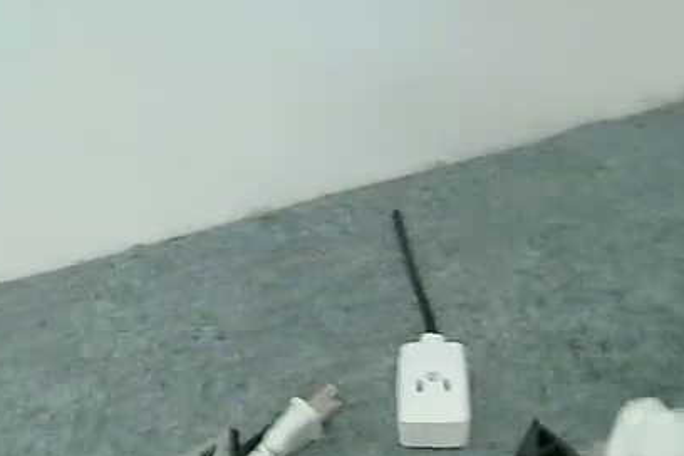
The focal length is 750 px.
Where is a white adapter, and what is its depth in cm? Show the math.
Position in the image: (431, 367)
Edge pixels: (398, 390), (468, 390)
Apparent size = 468 − 398 = 70 px
Actual size ≈ 3.0 cm
Depth = focal length × actual size ÷ apparent size = 750 × 3.0 ÷ 70 = 32.1 cm
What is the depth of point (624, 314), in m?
0.376
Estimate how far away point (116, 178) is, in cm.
44.7
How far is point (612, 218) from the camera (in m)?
0.437
